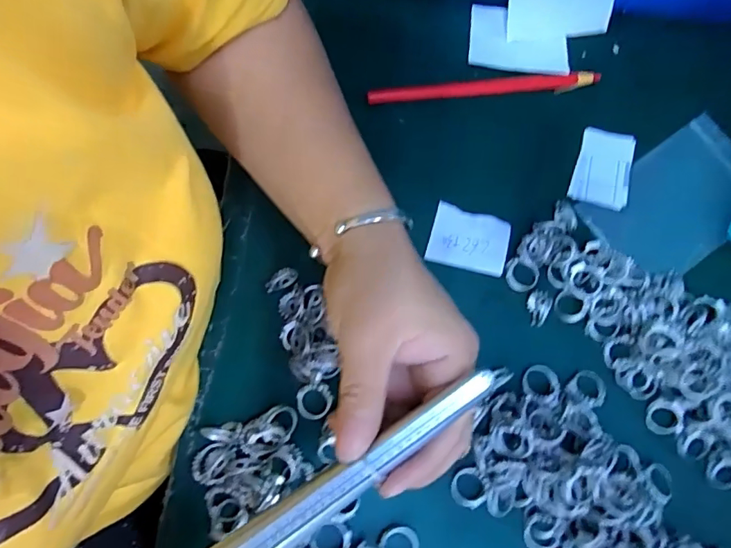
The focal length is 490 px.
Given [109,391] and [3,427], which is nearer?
[3,427]

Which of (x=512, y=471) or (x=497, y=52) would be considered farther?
(x=497, y=52)

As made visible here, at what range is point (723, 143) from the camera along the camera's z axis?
1.105 ft

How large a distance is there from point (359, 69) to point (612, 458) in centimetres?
32.2

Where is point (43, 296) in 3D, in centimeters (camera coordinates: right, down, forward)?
(-10.7, 0.7, 16.7)

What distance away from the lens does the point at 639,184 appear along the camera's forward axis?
32.9 cm

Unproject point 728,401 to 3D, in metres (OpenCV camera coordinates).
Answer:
(0.220, 0.077, 0.292)

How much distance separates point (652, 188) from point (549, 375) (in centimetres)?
14.9

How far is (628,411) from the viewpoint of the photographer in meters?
0.313

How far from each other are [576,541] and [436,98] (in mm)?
297

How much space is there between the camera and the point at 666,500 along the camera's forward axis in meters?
0.293

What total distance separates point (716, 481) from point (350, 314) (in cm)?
26.4

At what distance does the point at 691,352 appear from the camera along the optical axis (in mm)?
293

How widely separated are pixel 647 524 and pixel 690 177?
229mm

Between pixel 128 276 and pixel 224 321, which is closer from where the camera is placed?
pixel 128 276

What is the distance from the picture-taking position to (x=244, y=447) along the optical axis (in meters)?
0.303

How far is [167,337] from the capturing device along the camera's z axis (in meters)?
0.221

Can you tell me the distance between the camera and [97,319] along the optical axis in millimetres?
190

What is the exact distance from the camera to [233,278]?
0.324 meters

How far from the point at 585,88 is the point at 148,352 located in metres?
0.331

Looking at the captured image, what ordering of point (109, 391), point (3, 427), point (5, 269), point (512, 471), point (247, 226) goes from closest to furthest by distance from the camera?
point (5, 269), point (3, 427), point (109, 391), point (512, 471), point (247, 226)

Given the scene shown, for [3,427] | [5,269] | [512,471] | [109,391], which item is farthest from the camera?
[512,471]

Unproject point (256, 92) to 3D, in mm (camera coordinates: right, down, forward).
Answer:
(-58, -97, 259)
